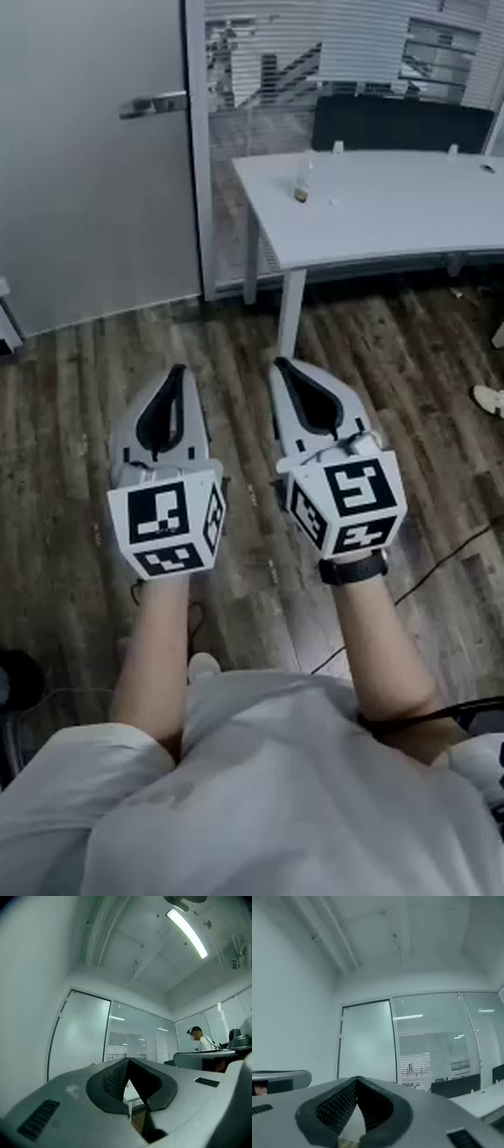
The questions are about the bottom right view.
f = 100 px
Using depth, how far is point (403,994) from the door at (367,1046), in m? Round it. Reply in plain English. The distance is about 1.0 m.
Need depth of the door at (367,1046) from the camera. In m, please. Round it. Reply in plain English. About 1.4 m from the camera.
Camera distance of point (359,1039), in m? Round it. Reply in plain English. Depth: 1.4 m.
